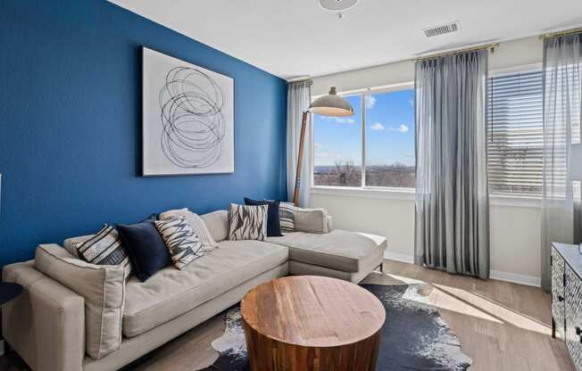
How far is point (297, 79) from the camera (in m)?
4.62
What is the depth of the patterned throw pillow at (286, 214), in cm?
370.3
